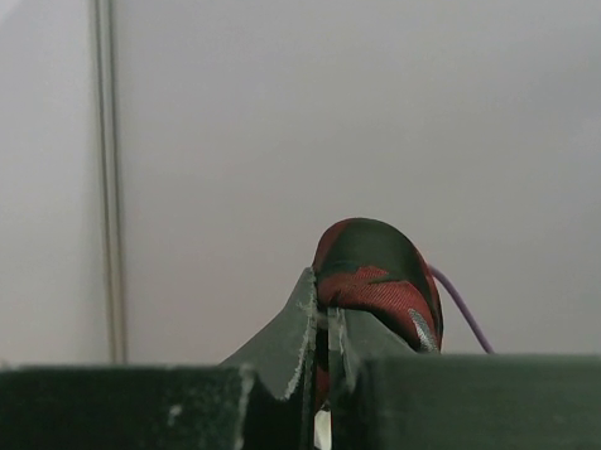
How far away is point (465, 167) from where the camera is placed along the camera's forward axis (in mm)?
731

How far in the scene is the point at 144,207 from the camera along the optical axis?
96.8cm

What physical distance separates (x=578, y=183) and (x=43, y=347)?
93.4cm

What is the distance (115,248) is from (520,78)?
79.7 centimetres

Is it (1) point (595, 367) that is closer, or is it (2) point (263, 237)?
(1) point (595, 367)

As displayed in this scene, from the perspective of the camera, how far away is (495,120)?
0.695m

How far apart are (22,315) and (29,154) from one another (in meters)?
0.273

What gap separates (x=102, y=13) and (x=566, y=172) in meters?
0.792

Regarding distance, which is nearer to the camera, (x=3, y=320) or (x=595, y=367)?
(x=595, y=367)

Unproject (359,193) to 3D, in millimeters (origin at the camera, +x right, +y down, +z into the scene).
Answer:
(97, -52, 802)

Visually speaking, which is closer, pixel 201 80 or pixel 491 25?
pixel 491 25

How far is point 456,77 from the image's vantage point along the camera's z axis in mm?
697

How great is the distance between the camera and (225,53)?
0.815 m

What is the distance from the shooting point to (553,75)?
65.1cm

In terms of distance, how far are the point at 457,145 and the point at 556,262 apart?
0.766ft

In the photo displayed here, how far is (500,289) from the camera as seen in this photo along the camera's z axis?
2.515 ft

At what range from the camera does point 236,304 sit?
95.7cm

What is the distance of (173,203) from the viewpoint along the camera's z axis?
94.1cm

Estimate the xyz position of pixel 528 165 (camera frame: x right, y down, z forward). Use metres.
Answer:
(0.333, -0.087, 0.698)

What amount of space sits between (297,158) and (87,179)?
40.2 cm

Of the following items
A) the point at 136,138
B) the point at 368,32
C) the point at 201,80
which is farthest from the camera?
the point at 136,138

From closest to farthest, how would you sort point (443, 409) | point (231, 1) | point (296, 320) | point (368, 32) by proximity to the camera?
point (443, 409) < point (296, 320) < point (368, 32) < point (231, 1)

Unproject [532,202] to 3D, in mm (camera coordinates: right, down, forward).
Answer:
(345, -34, 711)
